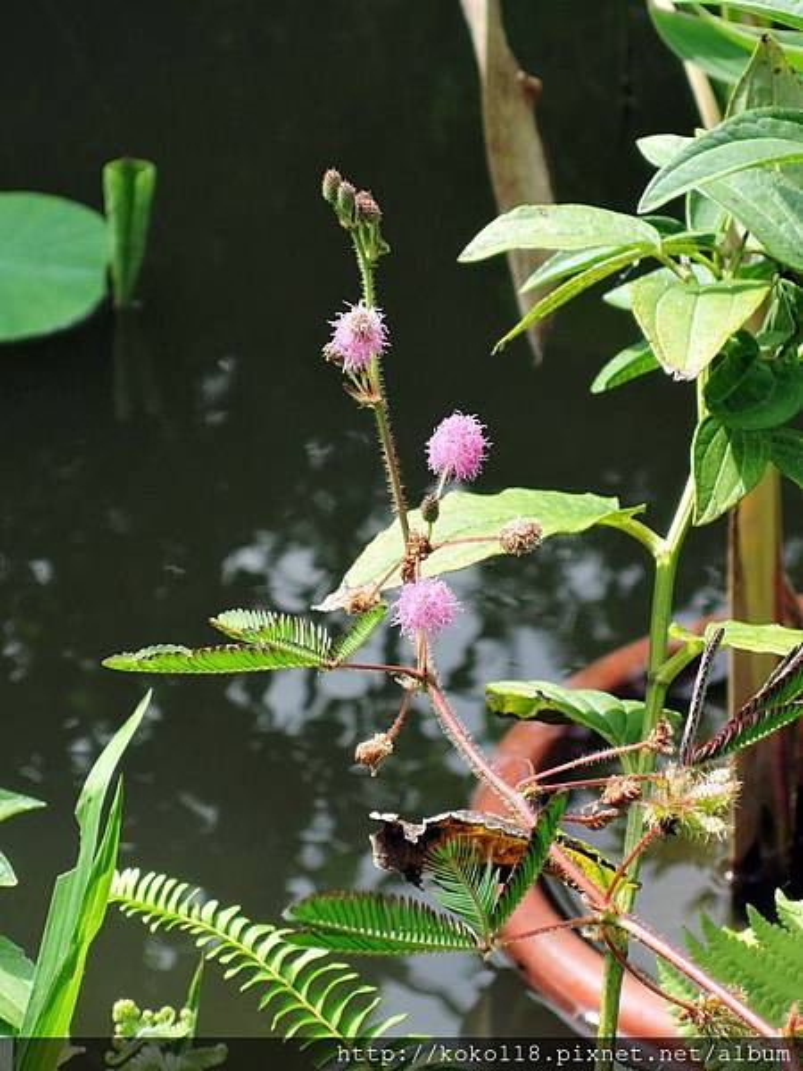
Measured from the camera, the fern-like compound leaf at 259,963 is 0.743 metres away.
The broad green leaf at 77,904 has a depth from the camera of 0.683 metres.
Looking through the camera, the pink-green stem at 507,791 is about 0.647 metres away.
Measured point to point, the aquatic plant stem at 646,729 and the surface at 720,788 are 0.140 metres apart.
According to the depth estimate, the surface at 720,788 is 0.614 metres from the camera.
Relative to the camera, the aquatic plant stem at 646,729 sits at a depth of 0.754 metres.
